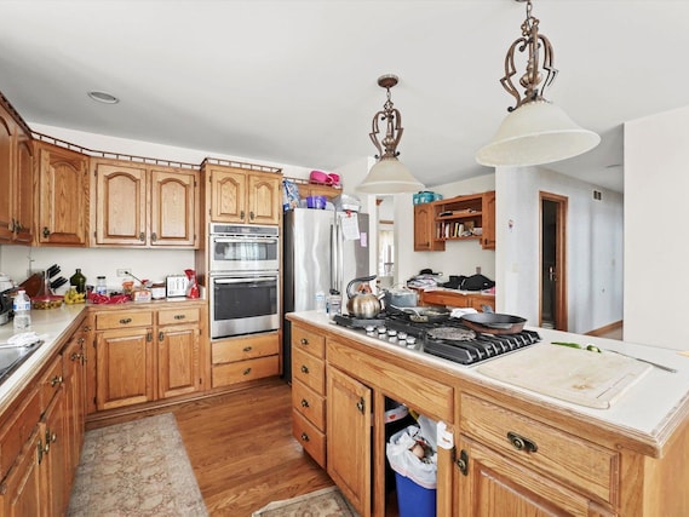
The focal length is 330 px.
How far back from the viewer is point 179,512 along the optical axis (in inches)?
65.7

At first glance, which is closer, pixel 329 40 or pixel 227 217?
pixel 329 40

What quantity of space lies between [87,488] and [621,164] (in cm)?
581

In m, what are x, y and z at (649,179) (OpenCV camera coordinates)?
(2.52, -0.65, 2.73)

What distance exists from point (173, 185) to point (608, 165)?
16.4ft

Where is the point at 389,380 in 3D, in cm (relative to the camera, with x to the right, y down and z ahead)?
(18, 50, 136)

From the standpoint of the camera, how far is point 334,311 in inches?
79.1

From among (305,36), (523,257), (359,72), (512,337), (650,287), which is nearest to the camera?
(512,337)

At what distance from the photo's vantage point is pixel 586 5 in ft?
4.93

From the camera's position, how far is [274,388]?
324 centimetres

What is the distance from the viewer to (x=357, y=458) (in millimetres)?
1506

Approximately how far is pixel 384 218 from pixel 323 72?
207 inches

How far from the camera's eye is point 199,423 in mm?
2581

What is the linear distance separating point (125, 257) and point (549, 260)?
6.01 metres

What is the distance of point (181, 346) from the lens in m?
2.94

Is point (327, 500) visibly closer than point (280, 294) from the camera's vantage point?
Yes

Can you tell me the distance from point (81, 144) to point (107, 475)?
9.03 ft

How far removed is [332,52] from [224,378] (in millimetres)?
2781

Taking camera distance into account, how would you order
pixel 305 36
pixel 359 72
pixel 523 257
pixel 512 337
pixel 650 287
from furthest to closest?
1. pixel 523 257
2. pixel 650 287
3. pixel 359 72
4. pixel 305 36
5. pixel 512 337

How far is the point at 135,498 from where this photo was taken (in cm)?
177

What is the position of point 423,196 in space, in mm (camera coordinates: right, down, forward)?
(1163, -911, 4903)

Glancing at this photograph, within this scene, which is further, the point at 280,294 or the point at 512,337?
the point at 280,294

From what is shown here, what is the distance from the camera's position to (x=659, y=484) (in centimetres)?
79
